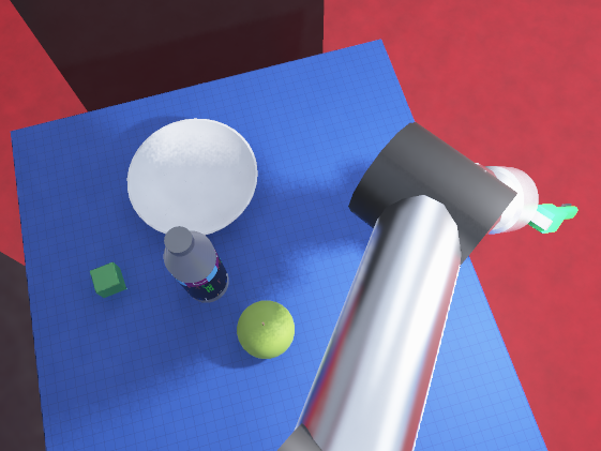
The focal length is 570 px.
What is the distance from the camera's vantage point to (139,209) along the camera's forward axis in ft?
2.534

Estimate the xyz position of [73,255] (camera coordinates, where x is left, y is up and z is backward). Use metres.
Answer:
(0.315, -0.042, -0.788)

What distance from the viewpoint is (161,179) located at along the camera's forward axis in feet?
2.683

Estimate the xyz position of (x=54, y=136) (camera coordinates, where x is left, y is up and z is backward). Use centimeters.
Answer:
(37.0, 13.4, -85.4)

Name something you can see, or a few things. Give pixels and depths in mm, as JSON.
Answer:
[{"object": "cube", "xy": [107, 280], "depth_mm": 741}, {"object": "bowl", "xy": [192, 177], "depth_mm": 821}, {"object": "bottle", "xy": [195, 264], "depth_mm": 632}]

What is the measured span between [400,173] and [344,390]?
186mm

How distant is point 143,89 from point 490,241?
94.2 centimetres

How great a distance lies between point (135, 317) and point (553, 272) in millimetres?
1059

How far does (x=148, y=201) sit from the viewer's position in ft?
2.605

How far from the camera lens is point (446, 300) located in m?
0.410

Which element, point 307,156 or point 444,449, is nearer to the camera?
point 444,449

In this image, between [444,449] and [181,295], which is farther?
[181,295]

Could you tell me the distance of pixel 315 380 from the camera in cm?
37.9

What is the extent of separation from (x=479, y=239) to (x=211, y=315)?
0.421m

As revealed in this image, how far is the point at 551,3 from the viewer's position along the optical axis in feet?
5.521

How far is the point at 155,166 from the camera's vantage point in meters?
0.817

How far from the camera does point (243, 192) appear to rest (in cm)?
79.5

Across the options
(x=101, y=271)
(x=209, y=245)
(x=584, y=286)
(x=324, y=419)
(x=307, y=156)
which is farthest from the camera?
(x=584, y=286)
